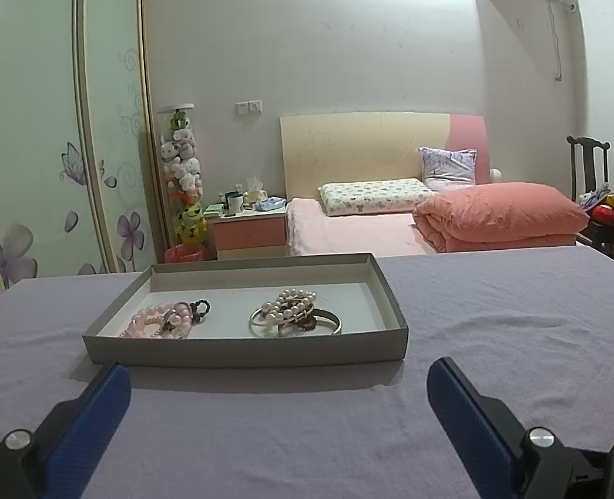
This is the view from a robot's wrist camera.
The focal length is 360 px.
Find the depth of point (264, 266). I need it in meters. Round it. 0.49 m
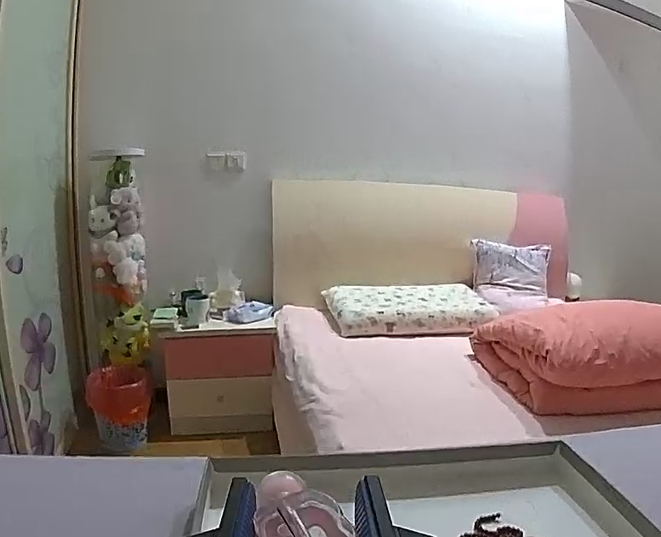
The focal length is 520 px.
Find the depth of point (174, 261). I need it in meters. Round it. 2.19 m
